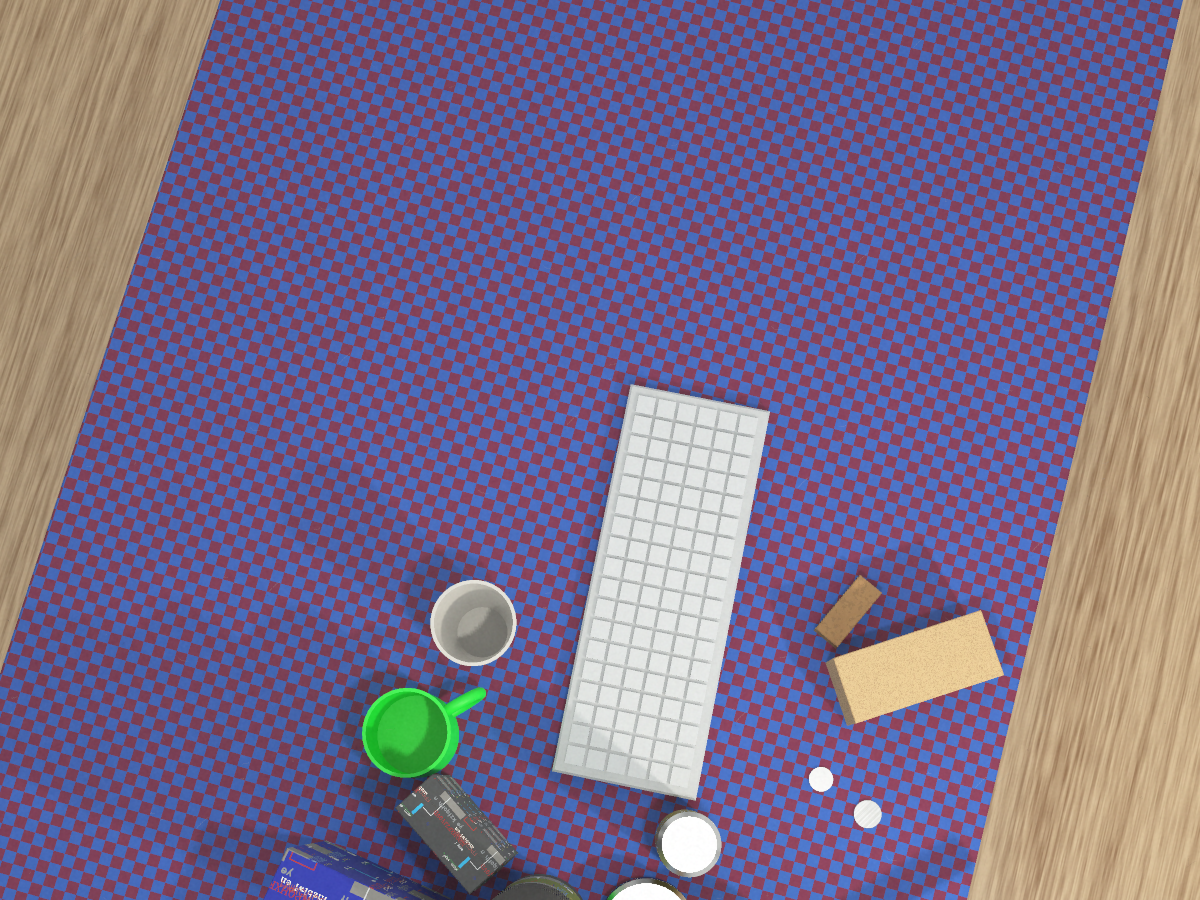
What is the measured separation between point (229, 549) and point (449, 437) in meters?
0.225

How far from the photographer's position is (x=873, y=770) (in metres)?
1.731

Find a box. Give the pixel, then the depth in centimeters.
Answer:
(914, 668), 167.8 centimeters

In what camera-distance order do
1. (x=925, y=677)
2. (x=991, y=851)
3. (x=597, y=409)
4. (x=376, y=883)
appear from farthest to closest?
1. (x=991, y=851)
2. (x=597, y=409)
3. (x=925, y=677)
4. (x=376, y=883)

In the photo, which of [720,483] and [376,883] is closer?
[376,883]

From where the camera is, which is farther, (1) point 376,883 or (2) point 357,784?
(2) point 357,784

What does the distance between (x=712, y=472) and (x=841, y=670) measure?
21.8 centimetres

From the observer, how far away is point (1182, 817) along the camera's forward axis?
8.034 feet

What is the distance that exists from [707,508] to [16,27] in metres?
1.414

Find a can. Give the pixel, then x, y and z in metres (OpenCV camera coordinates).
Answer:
[688,843], at (0.073, 0.323, 1.591)

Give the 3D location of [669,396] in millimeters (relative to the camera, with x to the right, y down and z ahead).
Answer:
(64, -49, 1777)

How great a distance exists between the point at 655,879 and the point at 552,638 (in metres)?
0.233

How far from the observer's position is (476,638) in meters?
1.752

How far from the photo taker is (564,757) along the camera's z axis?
1.723m

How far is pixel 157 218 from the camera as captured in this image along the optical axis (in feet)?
5.996

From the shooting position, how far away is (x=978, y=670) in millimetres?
1677

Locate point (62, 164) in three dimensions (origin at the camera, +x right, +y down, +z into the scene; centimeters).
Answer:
(-72.5, -38.5, 261.7)

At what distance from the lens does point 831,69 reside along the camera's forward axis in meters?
1.843

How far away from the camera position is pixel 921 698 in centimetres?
167.4
